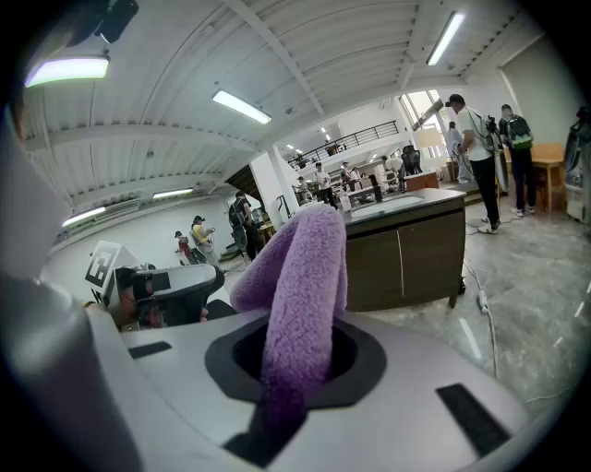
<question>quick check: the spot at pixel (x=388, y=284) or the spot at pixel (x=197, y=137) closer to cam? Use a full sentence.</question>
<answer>When the spot at pixel (x=388, y=284) and the spot at pixel (x=197, y=137) are compared by distance to the camera, the closer is the spot at pixel (x=388, y=284).</answer>
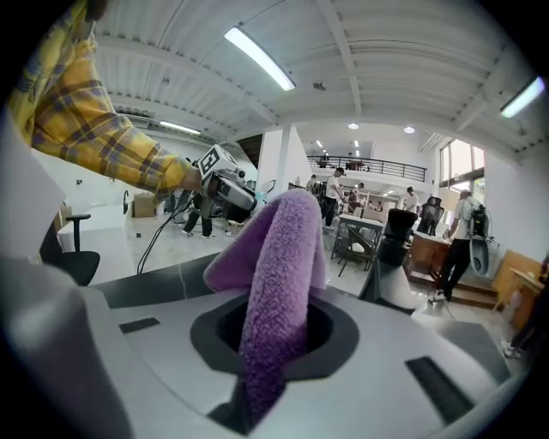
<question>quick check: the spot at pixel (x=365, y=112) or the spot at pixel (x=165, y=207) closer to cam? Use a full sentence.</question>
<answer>When the spot at pixel (x=365, y=112) and the spot at pixel (x=165, y=207) are compared by distance to the camera, the closer is the spot at pixel (x=365, y=112).</answer>
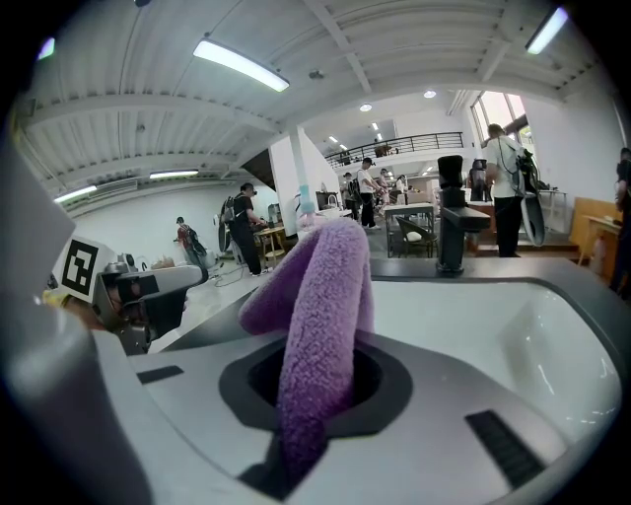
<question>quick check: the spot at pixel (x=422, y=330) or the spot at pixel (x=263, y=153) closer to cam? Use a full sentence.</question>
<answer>When the spot at pixel (x=422, y=330) and the spot at pixel (x=263, y=153) are compared by distance to the camera, the closer is the spot at pixel (x=422, y=330).</answer>
